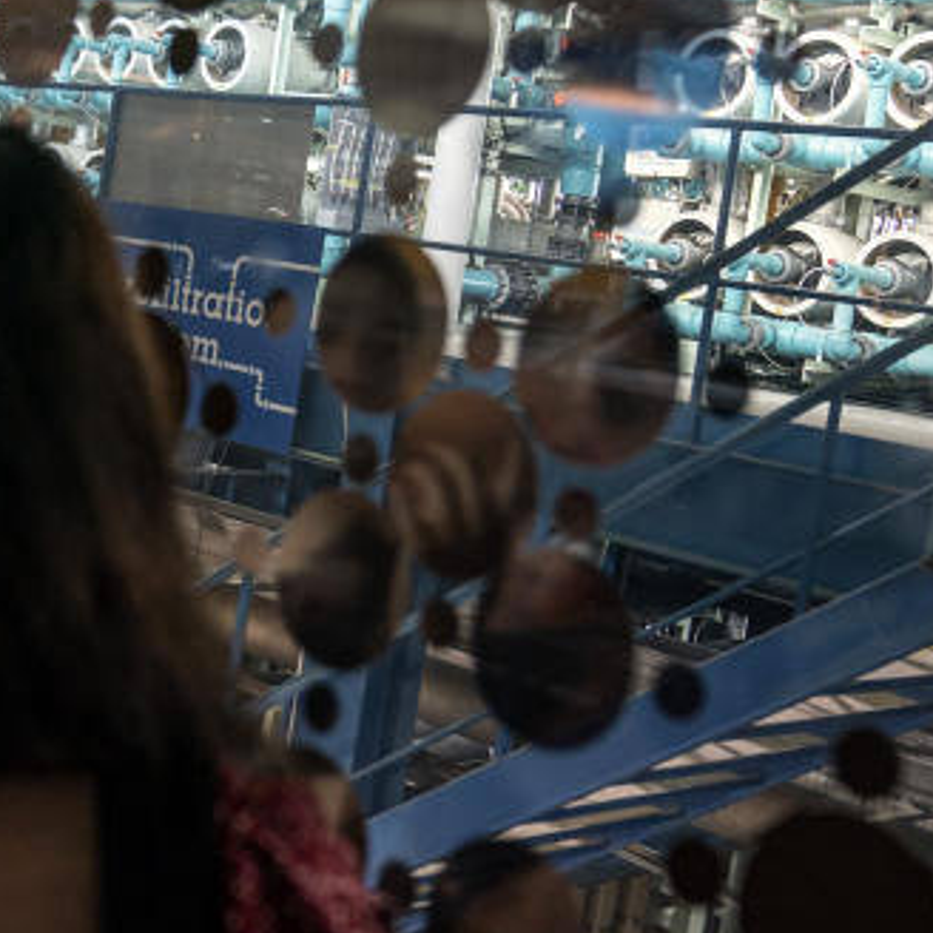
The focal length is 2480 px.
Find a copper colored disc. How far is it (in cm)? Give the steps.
Location: (598, 368)
Edges: (590, 462), (607, 271)
Size in pixels = sqrt((607 - 590)^2 + (462 - 271)^2) = 192 px
Real size: about 11.9 cm
Depth = focal length * real size / size in pixels = 2480 * 11.9 / 192 = 153.7 cm
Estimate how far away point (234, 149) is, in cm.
182.9
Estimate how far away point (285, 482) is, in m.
1.761
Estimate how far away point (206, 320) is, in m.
1.850
